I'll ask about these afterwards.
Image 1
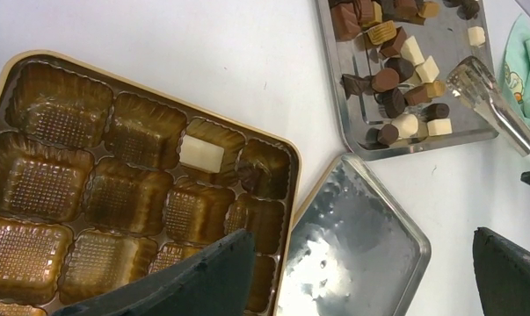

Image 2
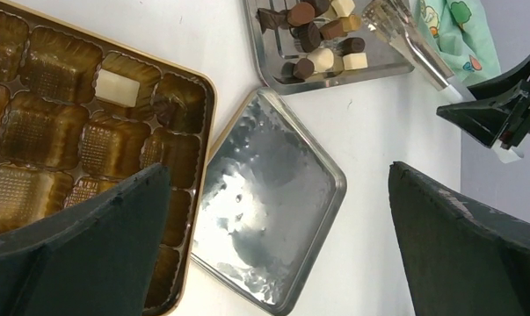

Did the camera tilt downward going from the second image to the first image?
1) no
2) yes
1
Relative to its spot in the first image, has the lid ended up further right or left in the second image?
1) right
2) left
2
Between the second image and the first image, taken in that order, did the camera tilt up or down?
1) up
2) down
1
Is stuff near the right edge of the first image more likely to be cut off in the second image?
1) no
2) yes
1
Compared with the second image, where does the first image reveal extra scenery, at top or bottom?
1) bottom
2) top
2
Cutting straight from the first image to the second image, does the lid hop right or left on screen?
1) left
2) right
1
